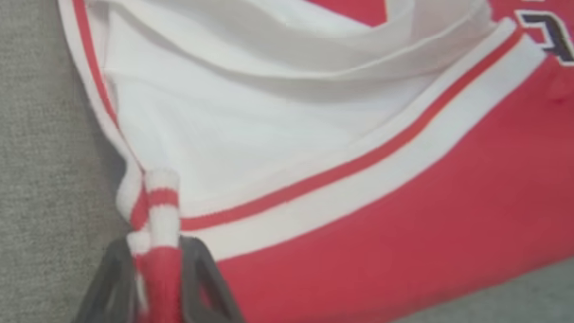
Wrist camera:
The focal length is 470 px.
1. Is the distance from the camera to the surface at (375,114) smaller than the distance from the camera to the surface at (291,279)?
No.
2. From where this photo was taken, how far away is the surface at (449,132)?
0.159 m.
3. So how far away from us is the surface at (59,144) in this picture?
0.121 m.
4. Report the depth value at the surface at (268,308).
0.119 m.
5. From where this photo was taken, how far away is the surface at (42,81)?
0.126 m.
